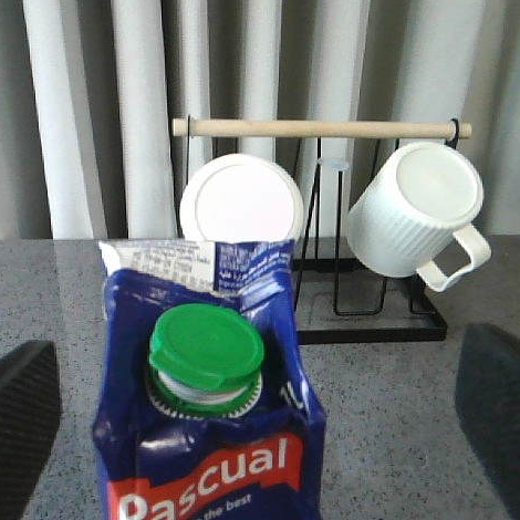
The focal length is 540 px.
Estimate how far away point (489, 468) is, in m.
0.085
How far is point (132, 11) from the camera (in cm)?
50.2
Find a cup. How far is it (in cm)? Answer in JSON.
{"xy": [420, 204], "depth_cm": 39.4}
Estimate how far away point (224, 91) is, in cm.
57.2
